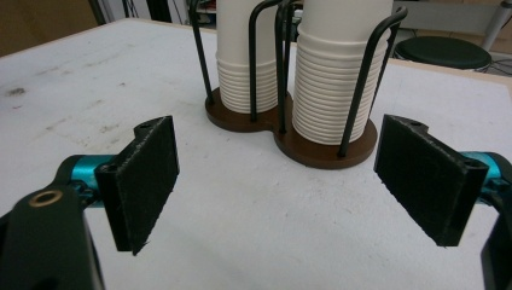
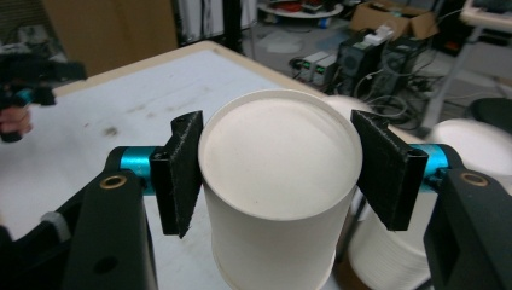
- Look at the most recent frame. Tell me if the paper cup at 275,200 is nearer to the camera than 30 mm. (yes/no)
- No
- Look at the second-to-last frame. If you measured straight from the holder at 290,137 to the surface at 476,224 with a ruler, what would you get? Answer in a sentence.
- They're about 164 mm apart.
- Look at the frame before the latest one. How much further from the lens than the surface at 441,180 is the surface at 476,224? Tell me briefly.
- Approximately 121 mm.
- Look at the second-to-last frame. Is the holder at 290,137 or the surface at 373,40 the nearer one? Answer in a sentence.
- The surface at 373,40 is nearer.
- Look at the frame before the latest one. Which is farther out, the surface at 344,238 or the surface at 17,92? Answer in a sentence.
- The surface at 17,92 is further away.
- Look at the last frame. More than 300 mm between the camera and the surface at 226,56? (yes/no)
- Yes
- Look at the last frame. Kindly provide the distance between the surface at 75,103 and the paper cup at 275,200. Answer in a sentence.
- I get 577 mm.
